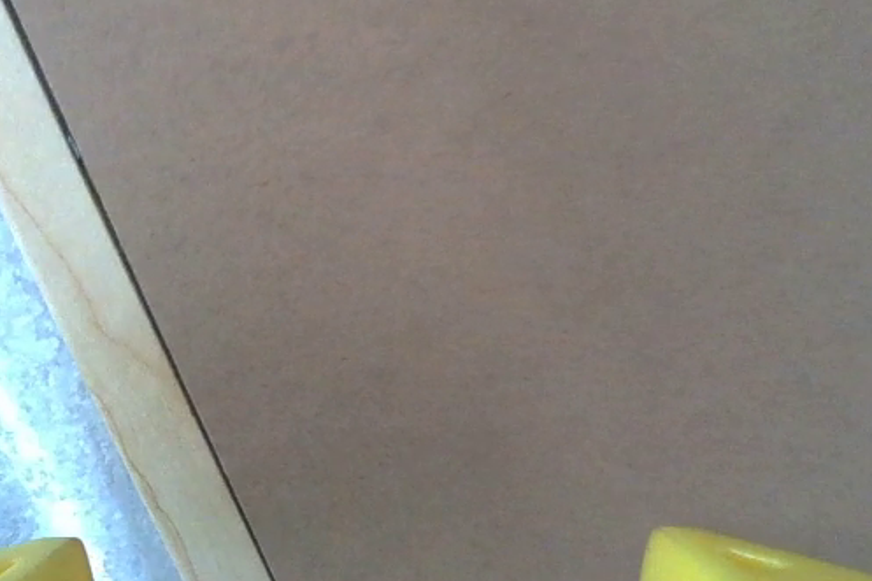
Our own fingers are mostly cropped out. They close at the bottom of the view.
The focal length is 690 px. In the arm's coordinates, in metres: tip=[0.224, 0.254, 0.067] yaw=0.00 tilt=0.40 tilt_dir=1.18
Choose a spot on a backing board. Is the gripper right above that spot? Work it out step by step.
Backing board: at (499, 236)
Going straight down, the gripper lands at: (326, 457)
Error right in the image: about 0.037 m
Error up in the image: about 0.046 m
Image right, in the arm's axes = (cos(yaw), sin(yaw)) = (cos(0.00), sin(0.00)) = (1.000, 0.000)
Image up, in the arm's axes = (-sin(yaw), cos(yaw)) = (0.000, 1.000)
Move = error right * image right + error up * image up = 0.037 * (1.000, 0.000) + 0.046 * (0.000, 1.000) = (0.037, 0.046) m
Goal = tip + move = (0.224, 0.254) + (0.037, 0.046) = (0.261, 0.300) m
Length of the move = sqrt(0.037^2 + 0.046^2) = 0.059 m
Lined up (within 0.02 m)? 0.059 >= 0.02, so no
